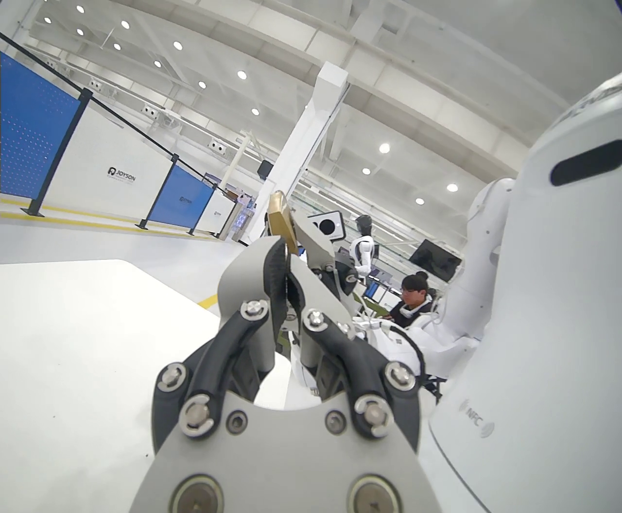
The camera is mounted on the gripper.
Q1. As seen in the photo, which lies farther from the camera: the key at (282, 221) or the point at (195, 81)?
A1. point at (195, 81)

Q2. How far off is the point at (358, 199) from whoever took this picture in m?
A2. 6.09

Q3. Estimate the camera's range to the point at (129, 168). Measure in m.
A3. 2.59

